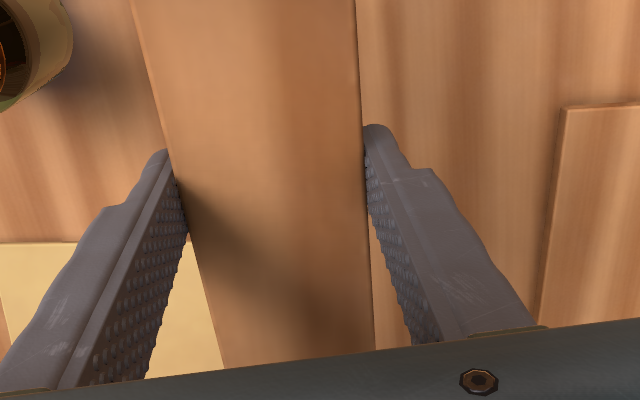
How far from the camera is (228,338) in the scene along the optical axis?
0.710 ft

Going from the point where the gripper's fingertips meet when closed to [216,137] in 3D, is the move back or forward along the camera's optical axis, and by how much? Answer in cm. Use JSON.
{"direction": "back", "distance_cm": 3.4}

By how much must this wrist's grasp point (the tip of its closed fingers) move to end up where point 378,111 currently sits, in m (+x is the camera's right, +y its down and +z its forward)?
(0.053, -0.045, 0.160)

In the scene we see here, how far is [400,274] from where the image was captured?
5.29 inches

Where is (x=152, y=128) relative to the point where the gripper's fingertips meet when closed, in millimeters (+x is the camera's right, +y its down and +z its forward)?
(-88, -33, 154)

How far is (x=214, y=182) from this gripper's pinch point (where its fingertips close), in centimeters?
3.1

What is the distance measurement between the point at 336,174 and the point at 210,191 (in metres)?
0.040

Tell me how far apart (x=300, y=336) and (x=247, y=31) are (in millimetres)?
116

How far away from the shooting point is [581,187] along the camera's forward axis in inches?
15.16

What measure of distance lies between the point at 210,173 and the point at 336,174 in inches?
1.55

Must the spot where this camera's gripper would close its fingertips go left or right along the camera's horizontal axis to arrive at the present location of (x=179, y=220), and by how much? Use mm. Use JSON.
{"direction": "left", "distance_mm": 28}

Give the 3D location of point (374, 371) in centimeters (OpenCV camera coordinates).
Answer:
(0.7, 2.2, 7.5)

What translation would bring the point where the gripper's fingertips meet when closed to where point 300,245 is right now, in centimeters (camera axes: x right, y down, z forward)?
(1.0, 2.7, -1.1)

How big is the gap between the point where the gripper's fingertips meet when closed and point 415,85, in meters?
0.182

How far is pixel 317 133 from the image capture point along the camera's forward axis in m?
0.175

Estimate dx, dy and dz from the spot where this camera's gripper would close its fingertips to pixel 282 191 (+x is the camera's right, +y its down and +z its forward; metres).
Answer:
(0.004, 0.009, -0.022)

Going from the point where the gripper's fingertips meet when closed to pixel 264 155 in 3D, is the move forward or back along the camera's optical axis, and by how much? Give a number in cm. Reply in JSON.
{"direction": "back", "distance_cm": 2.9}

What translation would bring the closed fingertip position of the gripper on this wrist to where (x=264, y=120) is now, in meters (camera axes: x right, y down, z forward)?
(0.000, -0.012, -0.035)

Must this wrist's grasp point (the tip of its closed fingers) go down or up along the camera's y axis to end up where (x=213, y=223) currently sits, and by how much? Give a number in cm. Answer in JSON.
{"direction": "down", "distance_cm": 1.9}

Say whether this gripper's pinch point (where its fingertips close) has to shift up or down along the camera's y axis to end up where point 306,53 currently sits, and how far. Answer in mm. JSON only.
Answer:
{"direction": "up", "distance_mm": 30}
